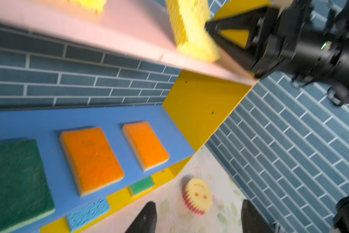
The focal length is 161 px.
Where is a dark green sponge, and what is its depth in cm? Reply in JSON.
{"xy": [7, 181], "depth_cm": 21.1}
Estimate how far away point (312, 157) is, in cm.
63.4
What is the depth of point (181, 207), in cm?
51.7
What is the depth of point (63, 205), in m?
0.241
